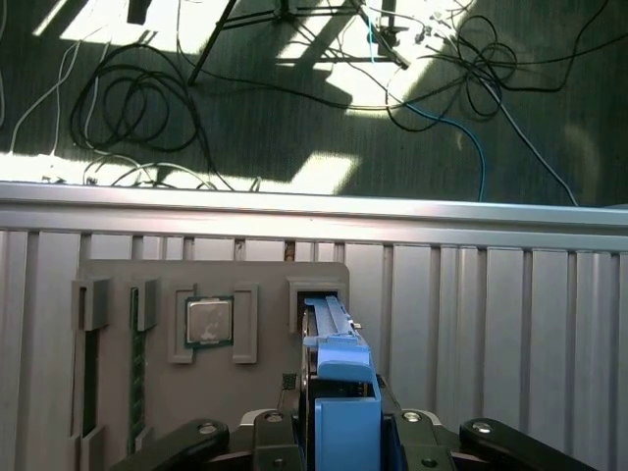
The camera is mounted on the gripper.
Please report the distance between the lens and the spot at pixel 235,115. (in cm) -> 115.5
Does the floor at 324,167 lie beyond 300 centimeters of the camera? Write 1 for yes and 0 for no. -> 0
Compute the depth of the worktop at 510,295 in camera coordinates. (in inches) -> 12.7
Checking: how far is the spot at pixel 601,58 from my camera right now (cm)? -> 120.9
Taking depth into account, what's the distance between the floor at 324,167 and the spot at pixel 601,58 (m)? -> 0.944
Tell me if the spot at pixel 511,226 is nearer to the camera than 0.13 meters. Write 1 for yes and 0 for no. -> 0
